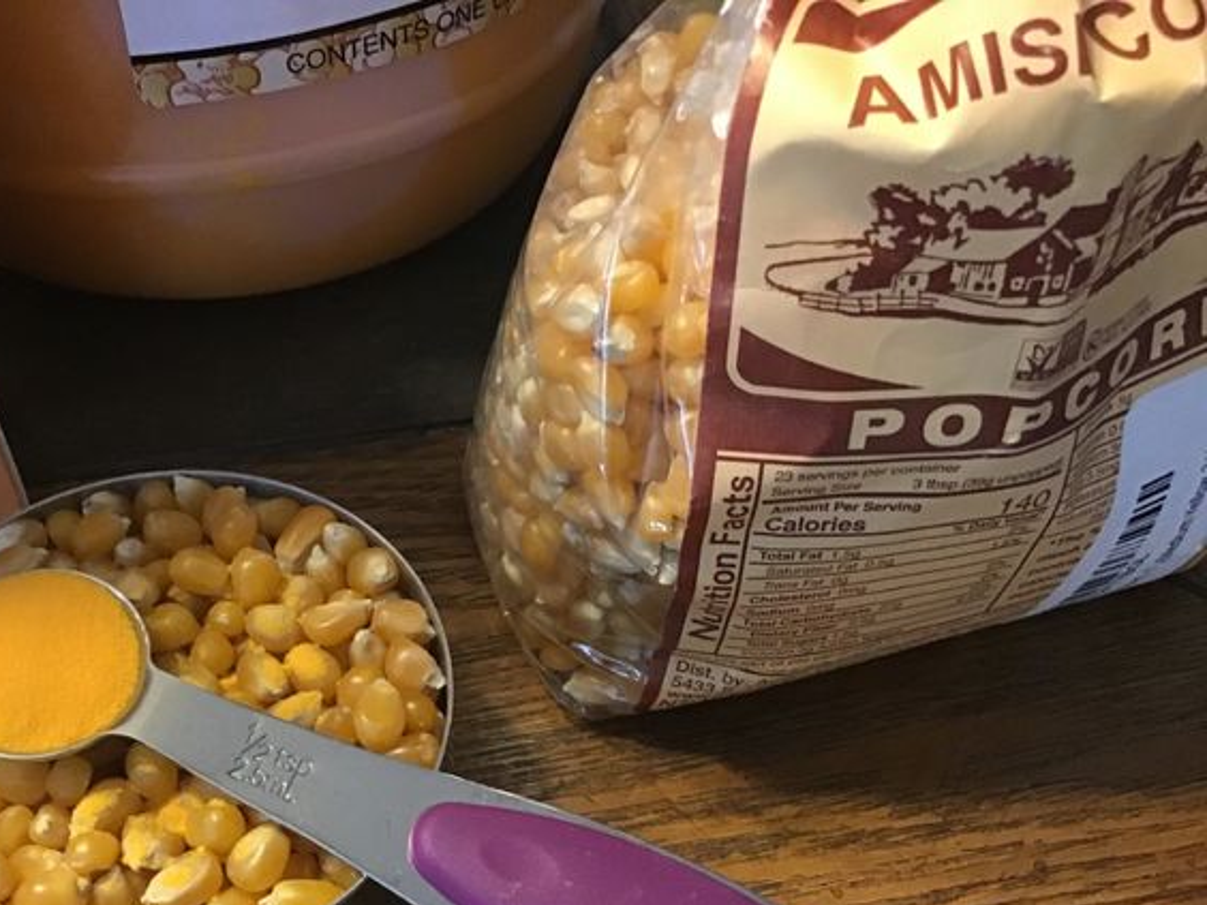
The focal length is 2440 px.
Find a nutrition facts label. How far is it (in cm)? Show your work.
Position in the image: (878, 555)
Edges: (690, 610), (1109, 486)
Apparent size = √((1109 - 690)² + (610 - 486)²) = 437 px
Physical size ≈ 5.6 cm
Depth = focal length × physical size / apparent size = 2440 × 5.6 / 437 = 31.3 cm
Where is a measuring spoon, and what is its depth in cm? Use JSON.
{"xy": [484, 869], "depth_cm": 28.8}
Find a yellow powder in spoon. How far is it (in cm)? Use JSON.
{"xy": [37, 664], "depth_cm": 32.0}
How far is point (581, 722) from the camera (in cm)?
33.7
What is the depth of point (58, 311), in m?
0.39
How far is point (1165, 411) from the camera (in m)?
0.31
